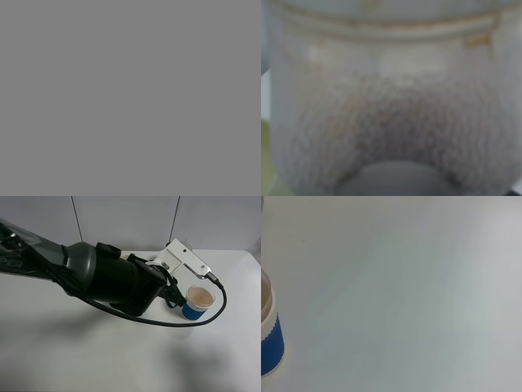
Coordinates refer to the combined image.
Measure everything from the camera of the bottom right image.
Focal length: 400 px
1. If I'm looking through this camera, how far away is the point at (x=438, y=212)? [mm]
Around 553 millimetres
2. What's the distance to the point at (x=351, y=284) from the camera position? [mm]
Around 455 millimetres
3. Tell me the distance from the viewpoint to the point at (x=268, y=199). [mm]
Around 543 millimetres
4. From the camera, how far is the point at (x=508, y=261)? [mm]
Around 499 millimetres
5. Range to the point at (x=387, y=251)? [mm]
Around 496 millimetres
6. Order the point at (x=434, y=314) and the point at (x=306, y=208) by distance to the camera: which is closest?
The point at (x=434, y=314)
7. What distance separates the point at (x=306, y=208) from the point at (x=434, y=314)? [mm]
Around 231 millimetres
